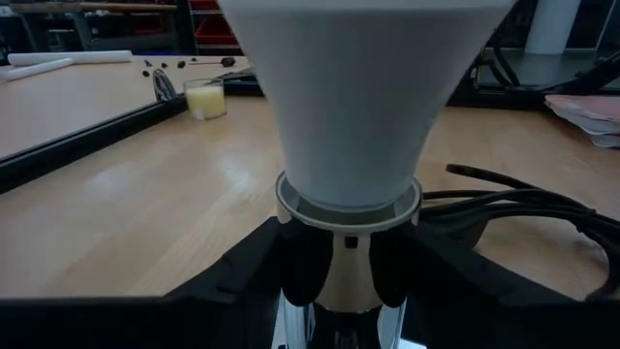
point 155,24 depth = 310.2cm
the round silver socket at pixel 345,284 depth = 8.6cm
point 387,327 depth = 9.5cm
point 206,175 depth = 26.6cm
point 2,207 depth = 22.8cm
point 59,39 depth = 269.8cm
